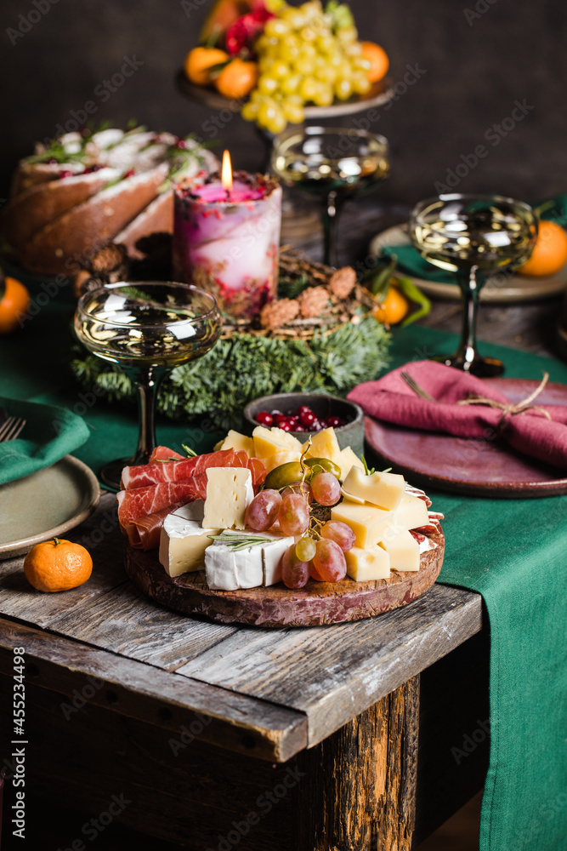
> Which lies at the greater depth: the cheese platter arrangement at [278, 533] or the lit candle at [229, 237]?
lit candle
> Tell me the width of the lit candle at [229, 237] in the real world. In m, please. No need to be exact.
0.10
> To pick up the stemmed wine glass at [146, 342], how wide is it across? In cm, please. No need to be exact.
11
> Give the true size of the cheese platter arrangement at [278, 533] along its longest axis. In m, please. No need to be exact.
0.24
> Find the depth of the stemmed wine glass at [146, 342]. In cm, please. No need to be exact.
123
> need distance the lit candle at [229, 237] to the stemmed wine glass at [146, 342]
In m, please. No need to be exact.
0.22
